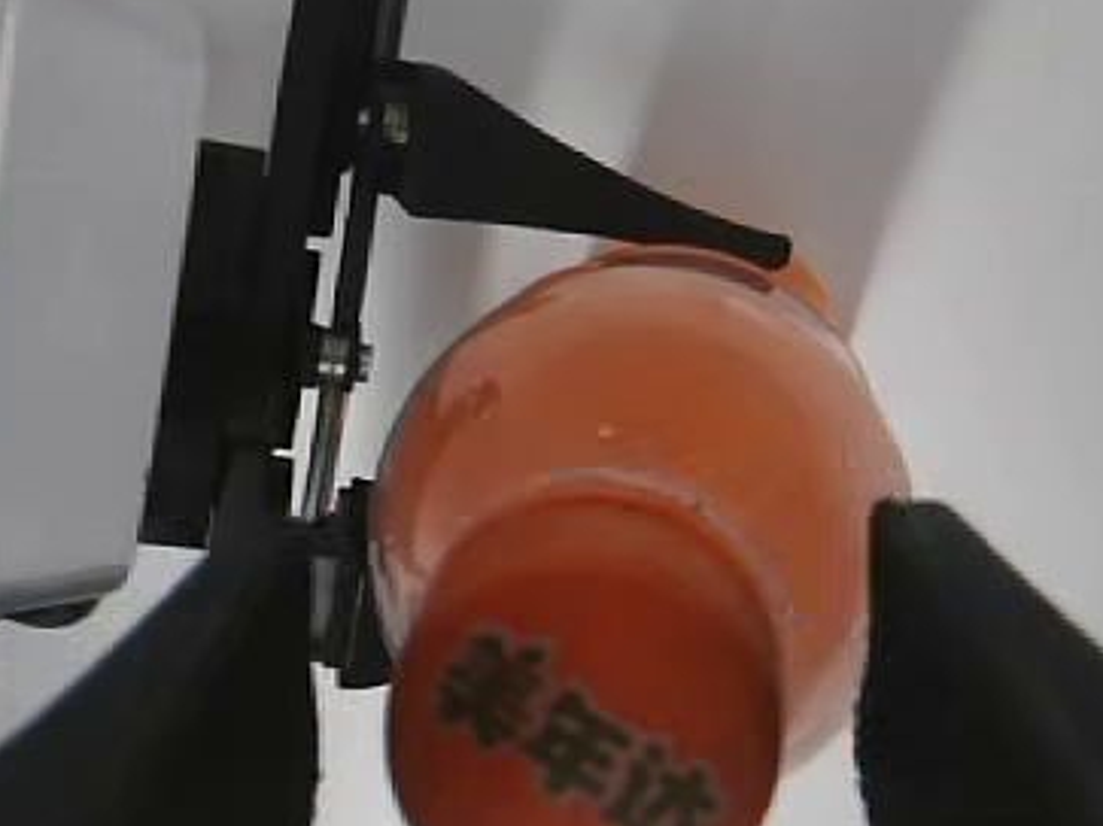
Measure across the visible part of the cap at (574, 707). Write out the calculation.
Real span: about 2.9 cm
Endpoints: (390, 707), (779, 707)
Span in the image = 779 - 390 = 389 px
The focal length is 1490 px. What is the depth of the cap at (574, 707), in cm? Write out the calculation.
Distance = focal length * real span / span in the image = 1490 * 2.9 / 389 = 11.1 cm
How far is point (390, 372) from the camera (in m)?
0.344
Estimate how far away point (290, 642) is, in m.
0.110
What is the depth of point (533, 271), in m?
0.338
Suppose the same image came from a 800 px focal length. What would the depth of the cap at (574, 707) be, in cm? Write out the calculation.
Distance = focal length * real span / span in the image = 800 * 2.9 / 389 = 6.0 cm
